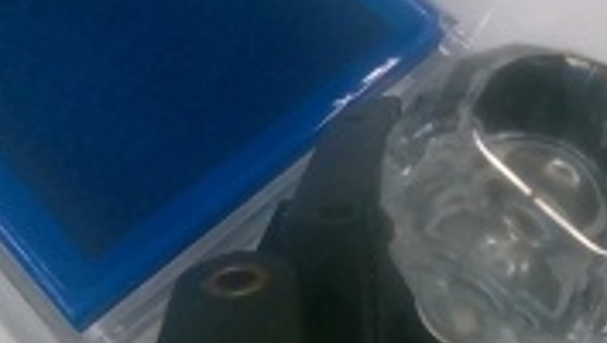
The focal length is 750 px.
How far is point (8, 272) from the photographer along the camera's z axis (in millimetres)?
141

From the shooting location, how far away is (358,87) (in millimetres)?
138

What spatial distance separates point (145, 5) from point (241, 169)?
39mm

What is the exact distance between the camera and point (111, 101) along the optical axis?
139 millimetres

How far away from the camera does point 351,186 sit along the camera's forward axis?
8.4 cm

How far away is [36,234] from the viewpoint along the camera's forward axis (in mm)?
128

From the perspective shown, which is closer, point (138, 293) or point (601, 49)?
point (138, 293)

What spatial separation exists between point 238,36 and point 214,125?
19 mm

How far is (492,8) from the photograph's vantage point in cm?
16.3

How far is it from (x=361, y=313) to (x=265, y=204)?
0.057 metres

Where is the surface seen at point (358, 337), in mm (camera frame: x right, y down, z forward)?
(6, 18, 80)

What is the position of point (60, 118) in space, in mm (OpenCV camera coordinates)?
(-40, -9, 138)

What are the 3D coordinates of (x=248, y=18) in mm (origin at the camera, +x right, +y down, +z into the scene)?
(-10, -29, 145)

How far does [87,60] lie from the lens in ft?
0.467

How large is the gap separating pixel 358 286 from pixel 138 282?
56 millimetres

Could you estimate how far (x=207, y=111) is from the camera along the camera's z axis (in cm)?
13.7

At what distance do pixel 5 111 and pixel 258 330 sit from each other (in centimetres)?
8.7

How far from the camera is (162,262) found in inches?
4.97
